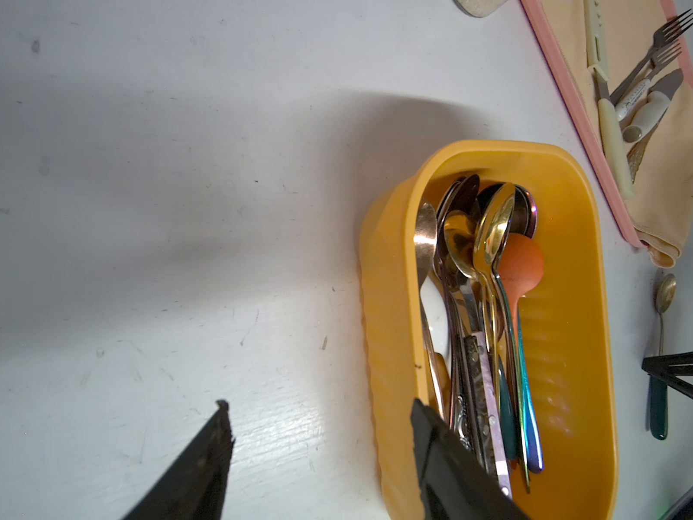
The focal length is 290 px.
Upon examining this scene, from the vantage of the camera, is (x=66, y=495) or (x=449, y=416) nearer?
(x=66, y=495)

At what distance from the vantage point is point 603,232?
13.56 inches

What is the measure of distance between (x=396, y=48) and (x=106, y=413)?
0.272m

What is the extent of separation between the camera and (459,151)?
14.8cm

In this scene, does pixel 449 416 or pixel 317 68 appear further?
pixel 449 416

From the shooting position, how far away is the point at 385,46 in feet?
0.683

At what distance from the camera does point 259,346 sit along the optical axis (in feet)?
0.539

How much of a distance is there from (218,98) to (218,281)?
0.312 ft

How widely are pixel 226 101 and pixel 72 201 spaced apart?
0.089 m

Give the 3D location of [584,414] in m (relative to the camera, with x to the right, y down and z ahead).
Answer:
(0.167, 0.102, 0.224)

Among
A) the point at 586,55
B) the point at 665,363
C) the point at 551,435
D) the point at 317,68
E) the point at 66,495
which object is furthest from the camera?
the point at 665,363

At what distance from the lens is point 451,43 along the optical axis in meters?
0.239

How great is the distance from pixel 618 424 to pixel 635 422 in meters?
0.037

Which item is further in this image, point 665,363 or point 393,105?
point 665,363

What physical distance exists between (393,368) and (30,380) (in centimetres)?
16.8

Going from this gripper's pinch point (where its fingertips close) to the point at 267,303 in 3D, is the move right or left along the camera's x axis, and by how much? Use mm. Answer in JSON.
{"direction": "left", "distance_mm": 38}

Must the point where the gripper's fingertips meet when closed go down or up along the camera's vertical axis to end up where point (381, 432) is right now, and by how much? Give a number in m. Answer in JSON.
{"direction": "down", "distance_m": 0.052}

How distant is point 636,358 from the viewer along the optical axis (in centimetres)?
37.5

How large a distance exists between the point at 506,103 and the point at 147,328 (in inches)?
12.50

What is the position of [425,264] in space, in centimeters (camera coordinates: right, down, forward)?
(4.8, 0.3, 18.7)

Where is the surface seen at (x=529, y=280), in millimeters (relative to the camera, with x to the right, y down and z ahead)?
(131, 14, 224)

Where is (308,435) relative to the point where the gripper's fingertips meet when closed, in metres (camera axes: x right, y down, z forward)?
(-0.016, 0.052, 0.083)

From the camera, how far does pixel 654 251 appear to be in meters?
0.353

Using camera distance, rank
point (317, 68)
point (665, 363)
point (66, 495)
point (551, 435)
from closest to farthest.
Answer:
point (66, 495) < point (317, 68) < point (551, 435) < point (665, 363)

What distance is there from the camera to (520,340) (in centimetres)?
23.8

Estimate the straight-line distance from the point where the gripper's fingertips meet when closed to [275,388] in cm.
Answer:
8.4

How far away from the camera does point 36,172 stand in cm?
11.7
